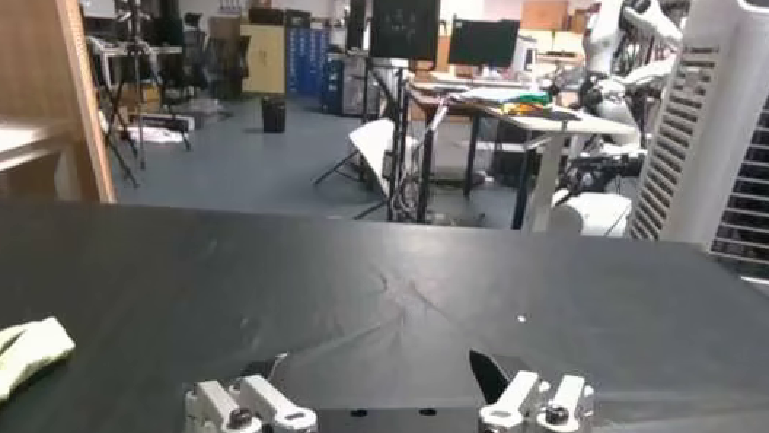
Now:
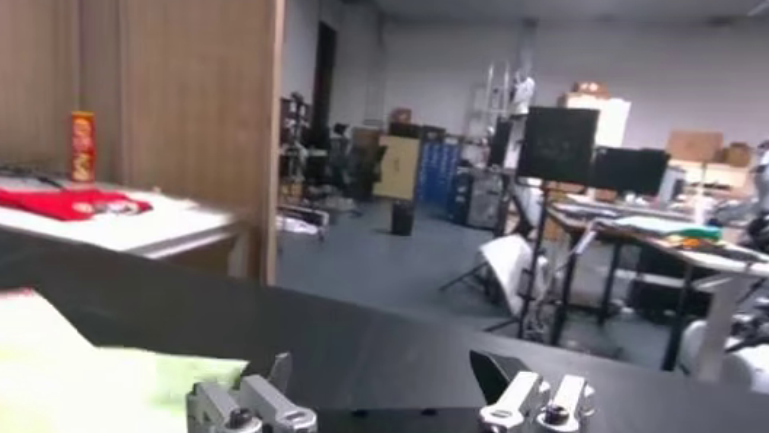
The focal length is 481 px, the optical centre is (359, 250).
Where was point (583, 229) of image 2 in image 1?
[436, 105]
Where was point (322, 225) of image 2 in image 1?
[188, 131]
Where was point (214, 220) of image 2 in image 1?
[20, 137]
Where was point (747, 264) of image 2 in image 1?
[564, 123]
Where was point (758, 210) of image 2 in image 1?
[585, 73]
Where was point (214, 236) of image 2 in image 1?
[24, 156]
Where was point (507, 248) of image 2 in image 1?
[377, 133]
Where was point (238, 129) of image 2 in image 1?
[34, 25]
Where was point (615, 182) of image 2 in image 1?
[470, 56]
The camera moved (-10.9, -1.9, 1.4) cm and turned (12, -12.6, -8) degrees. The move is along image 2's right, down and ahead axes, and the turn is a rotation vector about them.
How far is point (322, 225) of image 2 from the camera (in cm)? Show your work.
Same point in image 1: (188, 131)
Lens distortion: small
Without the rotation = (188, 131) rotated by (-12, 12.6, 8) degrees = (313, 224)
Disparity in x = 313 − 322 = -9 px, too small to triangulate
Depth by eye ≈ 513.7 cm
